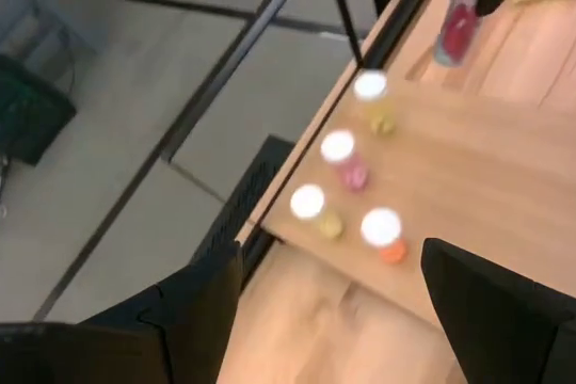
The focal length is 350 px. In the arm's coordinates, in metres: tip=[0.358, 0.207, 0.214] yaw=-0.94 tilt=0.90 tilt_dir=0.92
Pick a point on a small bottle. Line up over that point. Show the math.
Small bottle: at (370, 86)
Spot straight below the gripper: (402, 336)
Offset right in the picture ≈ 0.011 m (as if seen from straight overhead; perspective puts the point's pixel left of the landing spot)
Offset up in the picture ≈ 0.173 m
Picture right, in the arm's axes = (cos(yaw), sin(yaw)) = (cos(-0.94), sin(-0.94)) = (0.590, -0.808)
Picture up, in the arm's axes = (-sin(yaw), cos(yaw)) = (0.808, 0.590)
Move = offset right × picture right + offset up × picture up = 0.011 × (0.590, -0.808) + 0.173 × (0.808, 0.590) = (0.146, 0.093) m
Target = tip + move = (0.358, 0.207) + (0.146, 0.093) = (0.504, 0.300) m
Length of the move = √(0.146² + 0.093²) = 0.173 m
Lined up already (within 0.02 m)? 0.173 ≥ 0.02, so no
